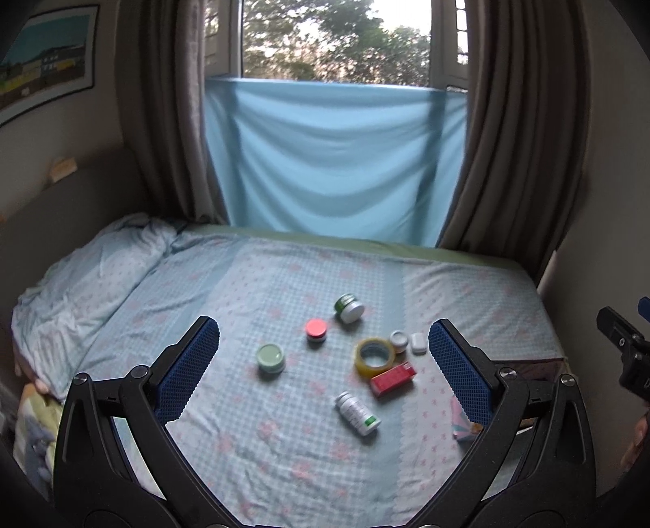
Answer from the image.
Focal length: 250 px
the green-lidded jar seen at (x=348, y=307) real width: 7.0 cm.
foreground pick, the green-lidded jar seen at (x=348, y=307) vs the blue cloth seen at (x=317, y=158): The green-lidded jar.
